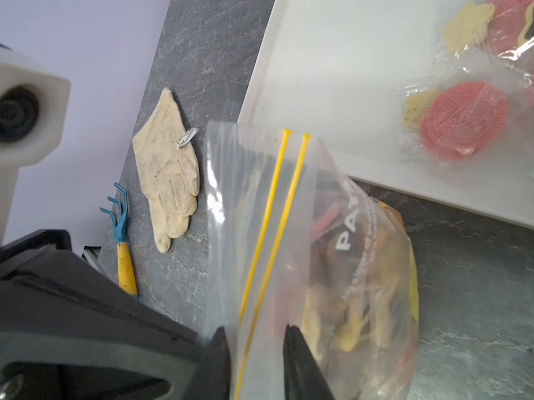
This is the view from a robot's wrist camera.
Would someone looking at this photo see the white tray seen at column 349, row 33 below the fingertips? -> No.
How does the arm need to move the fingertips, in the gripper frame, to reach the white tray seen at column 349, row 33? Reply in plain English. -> Head 9.1 centimeters to the right, 9.9 centimeters up and 23.7 centimeters forward.
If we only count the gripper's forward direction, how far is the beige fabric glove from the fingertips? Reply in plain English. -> Still 33.3 centimeters.
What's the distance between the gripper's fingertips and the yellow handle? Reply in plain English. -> About 41.4 centimeters straight-line.
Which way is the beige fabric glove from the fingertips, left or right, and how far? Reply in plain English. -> About 13.8 centimeters to the left, I think.
